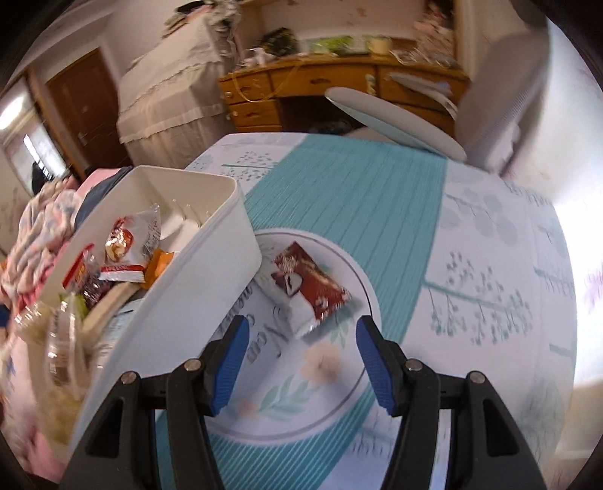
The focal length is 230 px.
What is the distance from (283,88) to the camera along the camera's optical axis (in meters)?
0.852

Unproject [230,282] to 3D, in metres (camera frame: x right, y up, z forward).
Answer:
(-0.059, -0.019, 0.182)

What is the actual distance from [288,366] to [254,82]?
1.208 m

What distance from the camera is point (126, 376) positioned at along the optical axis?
6.0 cm

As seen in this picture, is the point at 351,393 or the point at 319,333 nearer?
the point at 351,393

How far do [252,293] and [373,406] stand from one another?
14.3 centimetres

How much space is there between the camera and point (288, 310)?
19.3 cm

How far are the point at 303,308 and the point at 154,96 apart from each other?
6.003 feet

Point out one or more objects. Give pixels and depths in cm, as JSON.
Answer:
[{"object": "cream plastic bin", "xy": [211, 264], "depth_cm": 15.3}]

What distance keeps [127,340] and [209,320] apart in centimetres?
7.6

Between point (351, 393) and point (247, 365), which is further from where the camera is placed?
point (247, 365)

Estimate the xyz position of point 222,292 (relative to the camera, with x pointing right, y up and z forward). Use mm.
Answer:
(-65, -26, 177)

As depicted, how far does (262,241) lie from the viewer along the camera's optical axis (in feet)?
0.798

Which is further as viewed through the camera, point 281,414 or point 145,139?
point 145,139

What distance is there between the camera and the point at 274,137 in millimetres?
384

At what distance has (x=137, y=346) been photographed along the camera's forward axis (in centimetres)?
11.1

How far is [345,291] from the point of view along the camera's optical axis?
0.584 feet

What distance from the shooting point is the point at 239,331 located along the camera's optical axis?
107 mm
